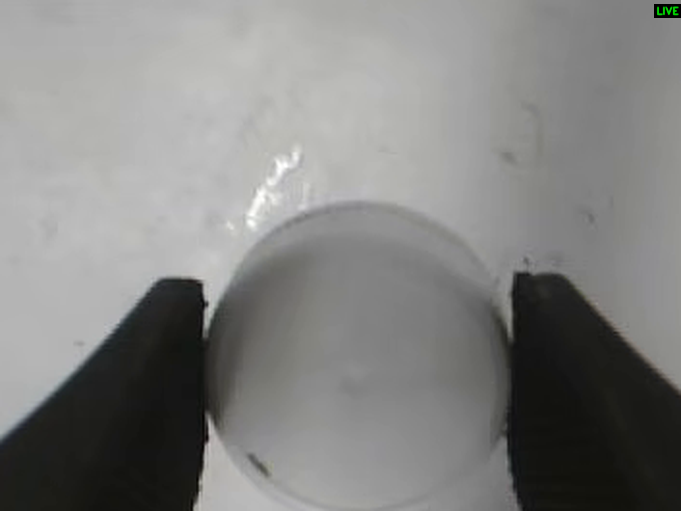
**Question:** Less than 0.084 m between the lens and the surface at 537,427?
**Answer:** No.

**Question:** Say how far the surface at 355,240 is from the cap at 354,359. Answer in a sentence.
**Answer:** The straight-line distance between the surface at 355,240 and the cap at 354,359 is 0.014 m.

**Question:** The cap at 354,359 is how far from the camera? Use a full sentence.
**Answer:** The camera's distance to the cap at 354,359 comes out to 0.114 m.

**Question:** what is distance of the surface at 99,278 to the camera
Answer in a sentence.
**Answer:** The range from the camera to the surface at 99,278 is 0.275 m.

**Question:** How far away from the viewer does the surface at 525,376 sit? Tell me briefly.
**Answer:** The camera depth at the surface at 525,376 is 0.110 m.

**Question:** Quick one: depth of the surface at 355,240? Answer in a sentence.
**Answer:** The surface at 355,240 has a depth from the camera of 0.113 m.

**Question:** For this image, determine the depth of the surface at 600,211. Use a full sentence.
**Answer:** The camera's distance to the surface at 600,211 comes out to 0.260 m.

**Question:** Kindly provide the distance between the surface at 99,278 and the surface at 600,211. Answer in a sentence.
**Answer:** distance from the surface at 99,278 to the surface at 600,211 is roughly 0.143 m

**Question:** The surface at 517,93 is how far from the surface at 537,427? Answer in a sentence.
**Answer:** In the real scene, the surface at 537,427 and the surface at 517,93 are separated by 0.156 m, point to point.

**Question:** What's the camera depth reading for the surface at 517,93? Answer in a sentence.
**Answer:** The camera sees the surface at 517,93 at a depth of 0.248 m.

